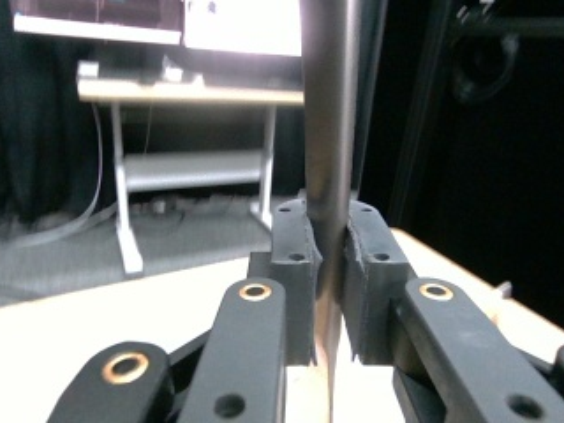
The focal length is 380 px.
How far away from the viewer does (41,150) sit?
5.739 ft

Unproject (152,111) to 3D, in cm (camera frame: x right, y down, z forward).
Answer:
(-63.1, -48.5, 186.7)

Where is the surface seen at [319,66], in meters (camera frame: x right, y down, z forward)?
(0.008, -0.029, 0.076)

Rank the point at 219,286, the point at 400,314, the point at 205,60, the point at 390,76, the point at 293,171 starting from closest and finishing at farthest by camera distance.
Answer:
the point at 400,314, the point at 219,286, the point at 390,76, the point at 205,60, the point at 293,171

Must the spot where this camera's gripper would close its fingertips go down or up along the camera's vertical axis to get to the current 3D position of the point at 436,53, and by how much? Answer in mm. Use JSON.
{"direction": "up", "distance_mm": 495}

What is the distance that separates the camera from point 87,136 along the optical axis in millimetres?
1802

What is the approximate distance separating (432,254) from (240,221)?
59.19 inches

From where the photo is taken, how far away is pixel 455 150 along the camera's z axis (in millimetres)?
1452

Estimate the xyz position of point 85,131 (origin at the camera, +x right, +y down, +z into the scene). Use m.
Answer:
(-0.920, -0.375, 1.791)

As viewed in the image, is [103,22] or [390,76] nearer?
[390,76]

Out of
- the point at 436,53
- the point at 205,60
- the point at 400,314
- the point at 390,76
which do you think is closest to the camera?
the point at 400,314

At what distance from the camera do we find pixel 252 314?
0.213 feet

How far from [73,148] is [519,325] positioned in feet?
6.191

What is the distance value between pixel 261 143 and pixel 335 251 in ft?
6.836

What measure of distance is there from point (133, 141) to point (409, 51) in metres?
1.320

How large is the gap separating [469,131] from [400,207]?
1.207 ft

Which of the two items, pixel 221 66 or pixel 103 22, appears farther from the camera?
pixel 221 66

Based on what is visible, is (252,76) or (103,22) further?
(252,76)

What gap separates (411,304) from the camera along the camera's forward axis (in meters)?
0.069

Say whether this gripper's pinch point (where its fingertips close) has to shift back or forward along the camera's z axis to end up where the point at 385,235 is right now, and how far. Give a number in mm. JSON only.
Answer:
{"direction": "back", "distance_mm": 25}

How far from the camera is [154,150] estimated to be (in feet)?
6.370

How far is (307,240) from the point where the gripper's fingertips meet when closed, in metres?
0.028

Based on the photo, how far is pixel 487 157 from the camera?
51.86 inches

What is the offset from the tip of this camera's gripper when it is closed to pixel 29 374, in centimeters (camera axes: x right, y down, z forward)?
(-25.2, 14.8, 25.0)

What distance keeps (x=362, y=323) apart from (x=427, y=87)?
1312mm

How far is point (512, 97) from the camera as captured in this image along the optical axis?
122.9 centimetres

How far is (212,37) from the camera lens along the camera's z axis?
1.698 metres
